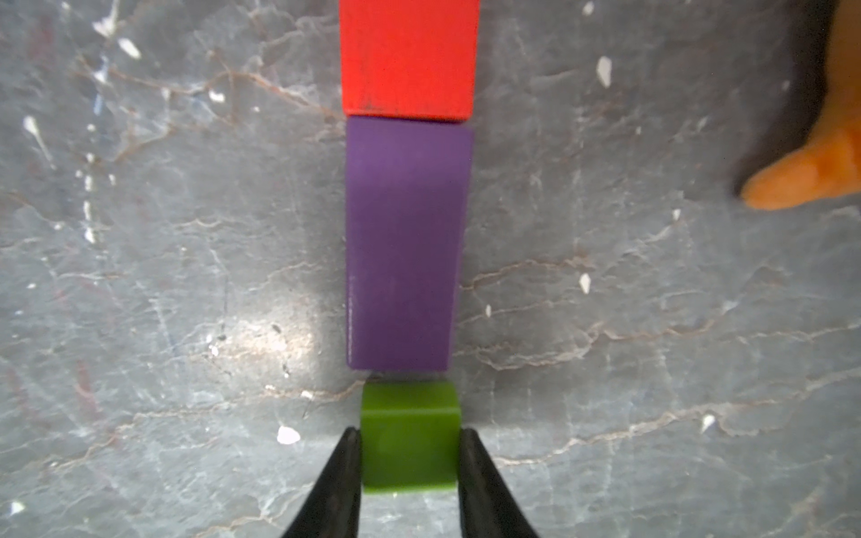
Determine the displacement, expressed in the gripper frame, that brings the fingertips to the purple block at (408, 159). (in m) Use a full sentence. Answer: To land the fingertips on the purple block at (408, 159), translate the gripper 0.00 m to the left, 0.08 m up and 0.01 m forward.
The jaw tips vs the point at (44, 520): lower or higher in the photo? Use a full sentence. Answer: The jaw tips are higher in the photo.
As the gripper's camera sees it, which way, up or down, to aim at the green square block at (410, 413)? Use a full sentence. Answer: To line up on the green square block at (410, 413), the camera view shows the gripper should go up.
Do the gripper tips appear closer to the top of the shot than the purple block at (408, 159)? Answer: No.
